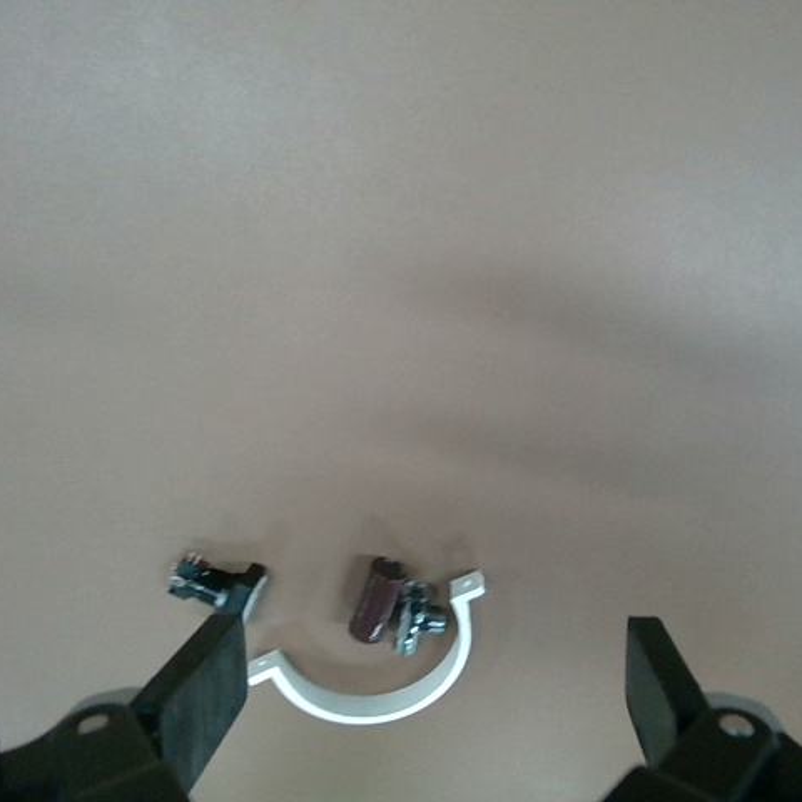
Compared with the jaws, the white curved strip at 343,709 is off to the left.
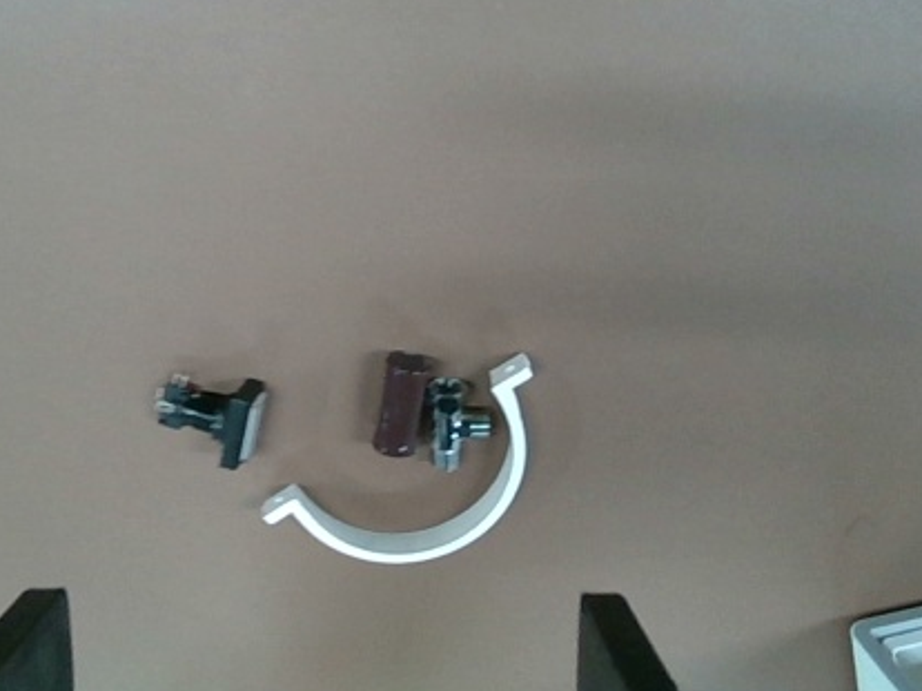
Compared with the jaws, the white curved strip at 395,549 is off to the right.
